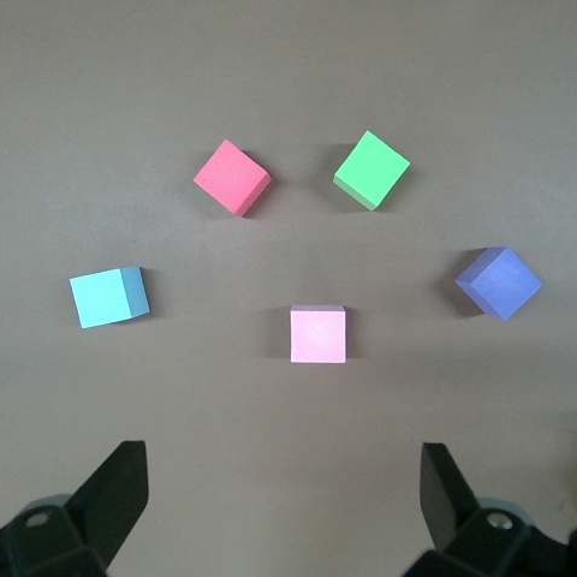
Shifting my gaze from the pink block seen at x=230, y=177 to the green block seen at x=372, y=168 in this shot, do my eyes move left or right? right
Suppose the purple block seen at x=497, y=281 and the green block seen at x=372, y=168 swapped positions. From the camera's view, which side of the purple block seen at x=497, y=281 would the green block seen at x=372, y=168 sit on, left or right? right
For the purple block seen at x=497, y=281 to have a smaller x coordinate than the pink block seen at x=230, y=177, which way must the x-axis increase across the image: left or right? left
